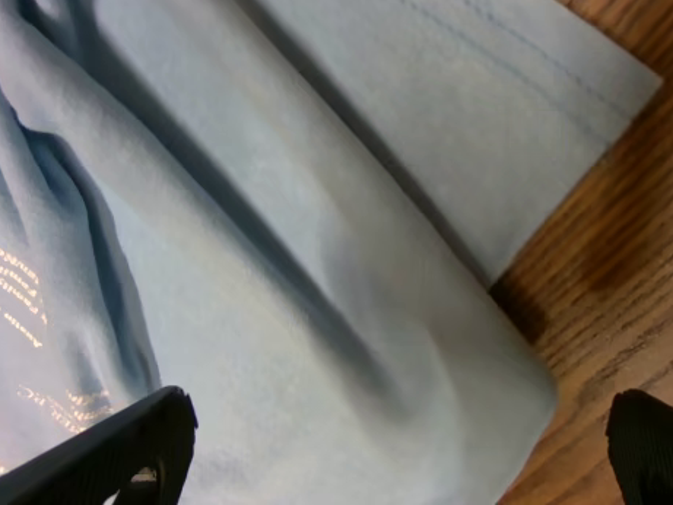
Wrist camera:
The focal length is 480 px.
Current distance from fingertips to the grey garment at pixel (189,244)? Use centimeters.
roughly 8.4cm
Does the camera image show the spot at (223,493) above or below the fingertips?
below
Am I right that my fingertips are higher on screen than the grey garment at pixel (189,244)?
no
